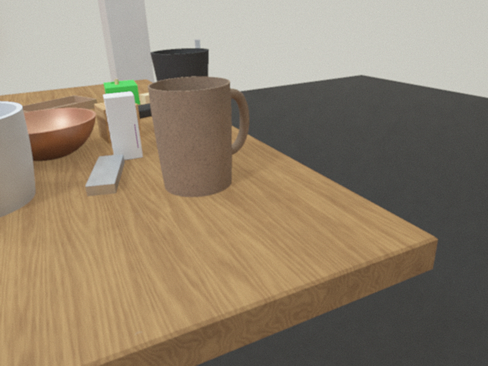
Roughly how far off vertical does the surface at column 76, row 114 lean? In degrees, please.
approx. 18°
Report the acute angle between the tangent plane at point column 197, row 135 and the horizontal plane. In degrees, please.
approx. 88°
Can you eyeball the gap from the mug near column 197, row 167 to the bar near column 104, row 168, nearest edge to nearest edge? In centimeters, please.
approx. 5 centimeters
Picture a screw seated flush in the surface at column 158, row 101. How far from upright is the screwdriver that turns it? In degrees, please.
approx. 89°
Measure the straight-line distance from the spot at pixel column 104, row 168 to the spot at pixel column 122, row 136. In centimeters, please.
approx. 6 centimeters
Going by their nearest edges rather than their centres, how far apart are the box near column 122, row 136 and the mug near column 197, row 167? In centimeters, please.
approx. 7 centimeters
